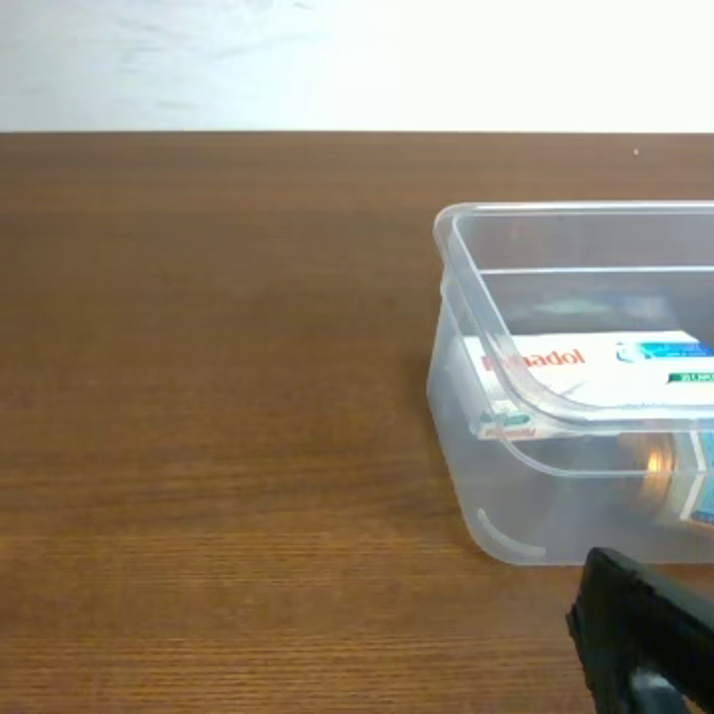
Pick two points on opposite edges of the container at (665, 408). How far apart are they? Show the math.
Actual size: about 15.7 cm
Endpoints: (664, 202), (667, 559)
Apparent size = sqrt((667 - 664)^2 + (559 - 202)^2) = 357 px
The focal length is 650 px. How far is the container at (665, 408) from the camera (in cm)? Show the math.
Distance = focal length * actual size / apparent size = 650 * 15.7 / 357 = 28.6 cm
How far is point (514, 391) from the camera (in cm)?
20.0
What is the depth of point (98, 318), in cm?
37.8
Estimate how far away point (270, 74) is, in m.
0.57
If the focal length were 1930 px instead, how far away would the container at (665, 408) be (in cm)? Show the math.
Distance = focal length * actual size / apparent size = 1930 * 15.7 / 357 = 84.9 cm
